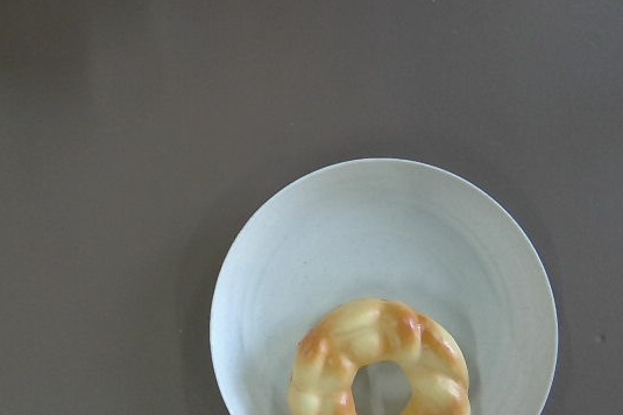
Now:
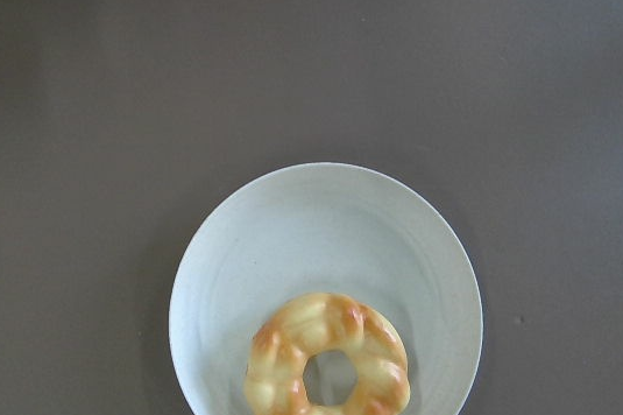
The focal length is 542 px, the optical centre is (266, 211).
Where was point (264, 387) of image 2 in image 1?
[310, 398]
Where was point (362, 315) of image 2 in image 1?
[420, 326]
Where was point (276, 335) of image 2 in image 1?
[324, 342]
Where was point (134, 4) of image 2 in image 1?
out of view
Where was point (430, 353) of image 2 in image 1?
[494, 371]
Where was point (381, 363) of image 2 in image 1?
[439, 379]
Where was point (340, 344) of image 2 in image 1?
[394, 356]
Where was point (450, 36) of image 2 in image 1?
[530, 18]
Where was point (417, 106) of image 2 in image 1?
[490, 96]
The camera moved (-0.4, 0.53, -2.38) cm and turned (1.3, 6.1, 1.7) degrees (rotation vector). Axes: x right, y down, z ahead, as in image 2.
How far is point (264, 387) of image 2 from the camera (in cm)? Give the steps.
In image 1: (310, 398)
Lens distortion: small
Corrected for the turn = (310, 398) rotated by (-1.3, -6.1, -1.7) degrees = (258, 411)
Parallax in y = 411 - 387 = 24 px
Pixels from centre = 411 - 211 = 200 px
Depth = (focal length × move down - pixels from centre × move ahead) / parallax = (542 × 0.53 - 200 × (-2.38)) / 24 = (287.26 - (-476)) / 24 = 763.26 / 24 = 31.8 cm
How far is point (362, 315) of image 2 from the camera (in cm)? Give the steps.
In image 1: (420, 326)
Lens distortion: small
Corrected for the turn = (420, 326) rotated by (-1.3, -6.1, -1.7) degrees = (363, 332)
Parallax in y = 332 - 315 = 17 px
Pixels from centre = 332 - 211 = 121 px
Depth = (focal length × move down - pixels from centre × move ahead) / parallax = (542 × 0.53 - 121 × (-2.38)) / 17 = (287.26 - (-287.98)) / 17 = 575.24 / 17 = 33.8 cm
